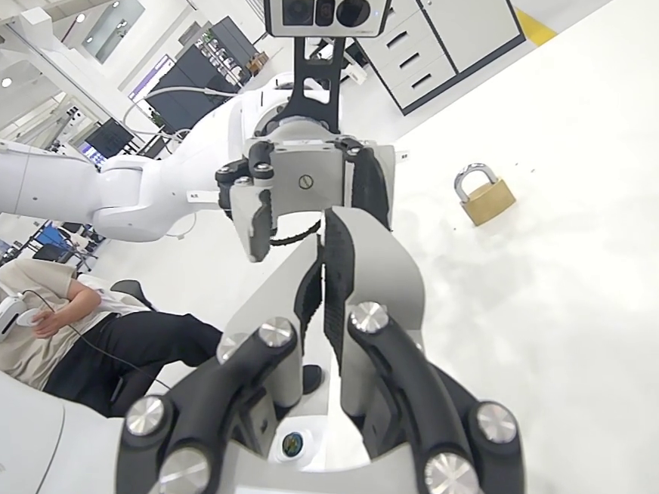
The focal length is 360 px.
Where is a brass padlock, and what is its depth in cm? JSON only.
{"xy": [493, 196], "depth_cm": 34.0}
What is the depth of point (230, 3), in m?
6.00
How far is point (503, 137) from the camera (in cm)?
41.7
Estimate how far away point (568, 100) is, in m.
0.38
